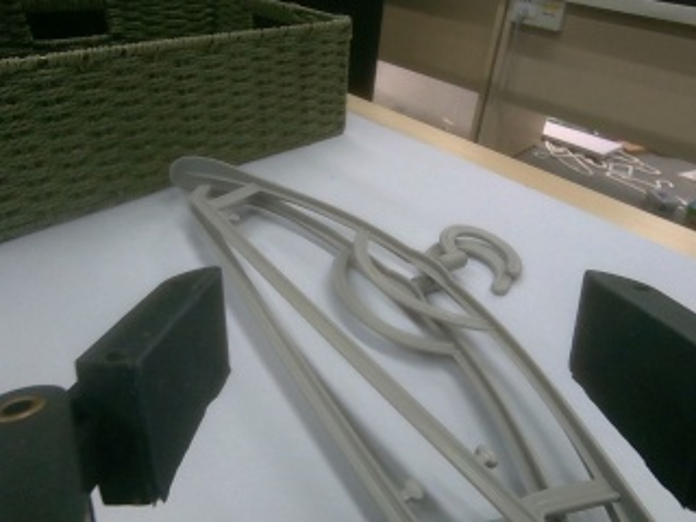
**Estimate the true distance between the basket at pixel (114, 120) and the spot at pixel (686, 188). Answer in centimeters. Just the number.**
234.7

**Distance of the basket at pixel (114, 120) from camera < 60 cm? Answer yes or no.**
Yes.

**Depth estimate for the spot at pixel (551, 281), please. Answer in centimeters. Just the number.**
34.5

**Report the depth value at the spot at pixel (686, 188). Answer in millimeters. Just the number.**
2018

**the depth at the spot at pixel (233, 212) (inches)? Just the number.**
15.5

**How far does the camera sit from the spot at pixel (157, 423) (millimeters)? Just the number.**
69

